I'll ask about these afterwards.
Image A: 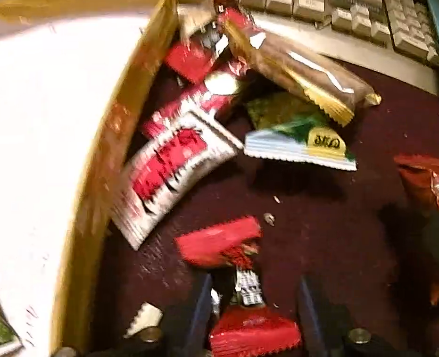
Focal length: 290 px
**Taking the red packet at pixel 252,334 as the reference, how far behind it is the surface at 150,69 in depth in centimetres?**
Roughly 6.2 centimetres.

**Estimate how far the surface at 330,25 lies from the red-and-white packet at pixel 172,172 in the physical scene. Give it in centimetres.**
Roughly 19.6 centimetres.

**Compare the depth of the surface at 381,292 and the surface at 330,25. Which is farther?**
The surface at 330,25.

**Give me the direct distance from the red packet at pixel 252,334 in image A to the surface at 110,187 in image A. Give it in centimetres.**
Roughly 8.4 centimetres.

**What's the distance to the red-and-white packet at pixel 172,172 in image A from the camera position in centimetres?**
Roughly 13.4 centimetres.

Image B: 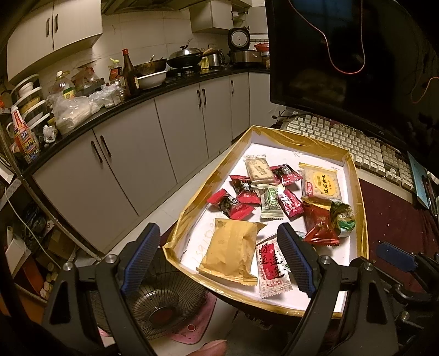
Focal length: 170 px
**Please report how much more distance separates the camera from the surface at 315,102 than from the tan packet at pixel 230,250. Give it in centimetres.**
Roughly 20.7 centimetres.

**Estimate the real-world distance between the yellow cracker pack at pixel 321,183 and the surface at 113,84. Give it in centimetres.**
Roughly 97.9 centimetres.

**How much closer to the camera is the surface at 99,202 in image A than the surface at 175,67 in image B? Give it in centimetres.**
98.1 centimetres.

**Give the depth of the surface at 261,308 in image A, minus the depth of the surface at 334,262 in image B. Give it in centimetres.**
4.6 centimetres.

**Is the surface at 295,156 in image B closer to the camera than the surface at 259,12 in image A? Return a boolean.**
False

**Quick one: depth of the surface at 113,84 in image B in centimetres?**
Roughly 66.1 centimetres.

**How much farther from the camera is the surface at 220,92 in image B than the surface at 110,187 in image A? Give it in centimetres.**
109.2 centimetres.

